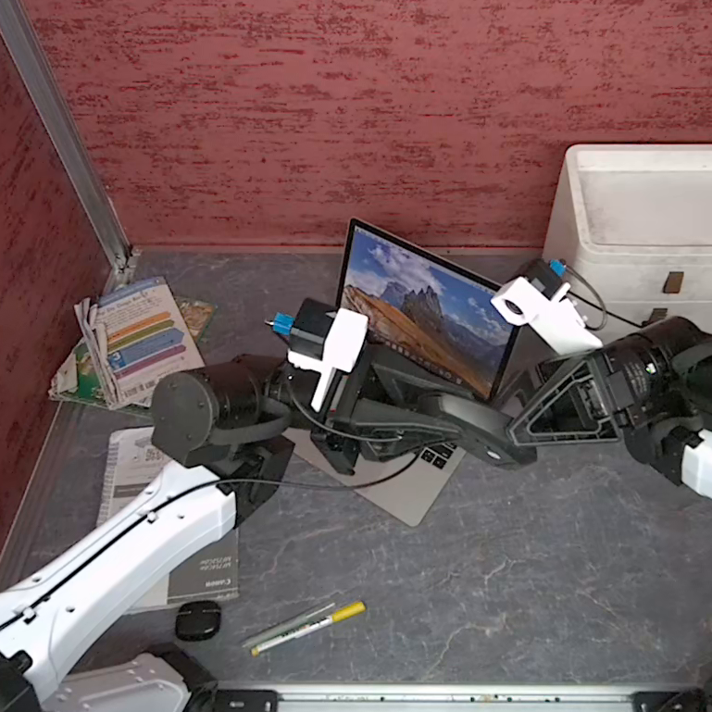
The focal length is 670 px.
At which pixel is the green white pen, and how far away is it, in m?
(306, 616), 0.819 m
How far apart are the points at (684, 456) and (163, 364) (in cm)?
79.1
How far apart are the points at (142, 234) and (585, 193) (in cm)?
80.1
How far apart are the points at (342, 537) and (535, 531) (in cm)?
26.0
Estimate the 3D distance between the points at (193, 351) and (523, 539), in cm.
58.8
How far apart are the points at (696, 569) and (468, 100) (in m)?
0.733
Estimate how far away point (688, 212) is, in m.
0.955
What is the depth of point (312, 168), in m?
1.133
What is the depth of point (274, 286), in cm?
118.3
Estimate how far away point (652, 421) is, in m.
0.560
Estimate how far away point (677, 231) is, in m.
0.931
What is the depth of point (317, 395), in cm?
48.7
